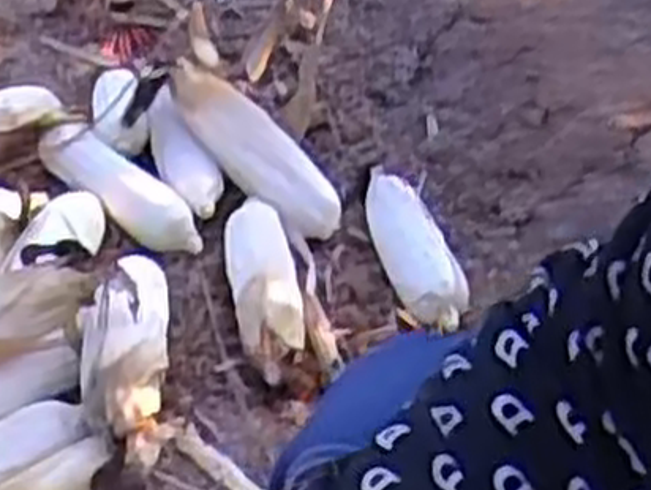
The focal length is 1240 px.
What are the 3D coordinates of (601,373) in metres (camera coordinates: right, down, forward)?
(0.087, 0.041, 0.398)

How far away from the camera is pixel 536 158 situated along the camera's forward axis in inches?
50.98

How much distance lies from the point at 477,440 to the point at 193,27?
98.8 cm

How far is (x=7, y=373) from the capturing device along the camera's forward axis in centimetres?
103.5

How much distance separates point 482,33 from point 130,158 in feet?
1.441

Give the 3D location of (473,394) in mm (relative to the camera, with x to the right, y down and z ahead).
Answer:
(50, 50, 422)

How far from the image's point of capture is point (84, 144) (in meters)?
1.303

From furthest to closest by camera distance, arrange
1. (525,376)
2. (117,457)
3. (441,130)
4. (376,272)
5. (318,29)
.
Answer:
1. (318,29)
2. (441,130)
3. (376,272)
4. (117,457)
5. (525,376)

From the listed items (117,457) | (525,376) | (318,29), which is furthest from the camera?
(318,29)

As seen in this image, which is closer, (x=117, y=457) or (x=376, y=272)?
(x=117, y=457)

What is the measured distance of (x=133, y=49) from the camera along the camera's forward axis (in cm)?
154.2

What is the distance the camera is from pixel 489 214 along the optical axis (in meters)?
1.286

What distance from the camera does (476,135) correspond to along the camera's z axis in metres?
1.357

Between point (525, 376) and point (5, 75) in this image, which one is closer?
point (525, 376)

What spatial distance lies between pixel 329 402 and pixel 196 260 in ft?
2.335

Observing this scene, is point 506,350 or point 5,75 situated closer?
point 506,350

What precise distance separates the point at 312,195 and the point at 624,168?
313 millimetres

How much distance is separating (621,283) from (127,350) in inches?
27.37

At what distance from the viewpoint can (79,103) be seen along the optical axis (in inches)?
57.09

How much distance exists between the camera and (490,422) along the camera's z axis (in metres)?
0.413

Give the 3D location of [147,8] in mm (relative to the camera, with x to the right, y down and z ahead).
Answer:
(-238, -316, 1640)

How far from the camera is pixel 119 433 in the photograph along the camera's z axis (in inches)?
39.25

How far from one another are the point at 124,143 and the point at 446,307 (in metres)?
0.417
